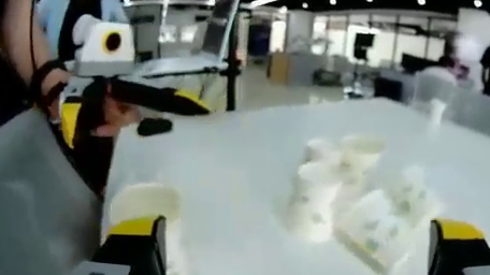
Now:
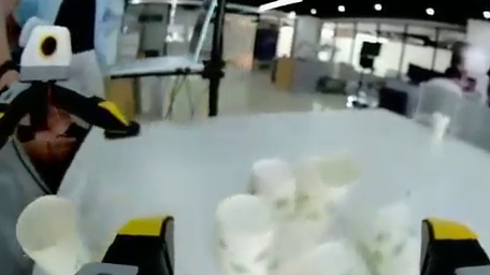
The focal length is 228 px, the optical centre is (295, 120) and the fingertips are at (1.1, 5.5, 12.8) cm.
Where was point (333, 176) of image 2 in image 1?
[366, 148]
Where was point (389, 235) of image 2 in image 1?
[412, 189]
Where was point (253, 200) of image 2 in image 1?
[319, 165]
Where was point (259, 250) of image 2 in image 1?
[329, 202]
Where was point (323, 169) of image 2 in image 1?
[356, 142]
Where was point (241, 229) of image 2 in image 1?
[321, 183]
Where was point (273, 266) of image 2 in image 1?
[336, 214]
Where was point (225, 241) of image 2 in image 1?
[307, 196]
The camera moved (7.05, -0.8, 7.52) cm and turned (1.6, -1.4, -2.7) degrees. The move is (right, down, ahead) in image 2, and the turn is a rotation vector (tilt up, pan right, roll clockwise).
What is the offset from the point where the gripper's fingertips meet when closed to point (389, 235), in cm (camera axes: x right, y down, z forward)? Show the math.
Match in image 1: (412, 189)
Lens distortion: too large to triangulate
Depth ≈ 19.9 cm
Right of the camera ≈ 9.7 cm
Down from the camera ≈ 11.8 cm
Offset = (right, down, depth) − fingertips = (9.7, 11.8, 19.9) − (1.1, 5.5, 12.8) = (8.6, 6.3, 7.1) cm
Between the fingers? no
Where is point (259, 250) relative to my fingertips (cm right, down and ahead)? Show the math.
Match in image 1: (329, 202)
Lens distortion: too large to triangulate
Depth ≈ 16.1 cm
Right of the camera ≈ -2.9 cm
Down from the camera ≈ 10.5 cm
Offset = (right, down, depth) − fingertips = (-2.9, 10.5, 16.1) − (1.1, 5.5, 12.8) = (-4.0, 5.0, 3.3) cm
Between the fingers? no
